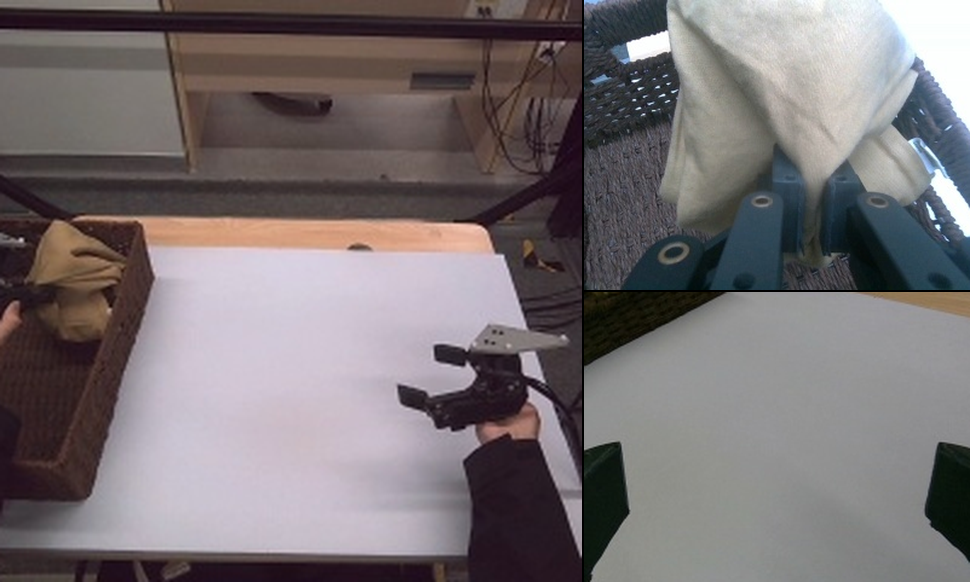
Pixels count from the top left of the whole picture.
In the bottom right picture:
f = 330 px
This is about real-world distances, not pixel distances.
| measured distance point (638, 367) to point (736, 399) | 15.0cm. |
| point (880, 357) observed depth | 32.4cm. |
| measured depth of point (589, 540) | 6.9cm. |
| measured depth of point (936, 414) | 26.4cm. |
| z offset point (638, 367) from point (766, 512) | 15.3cm. |
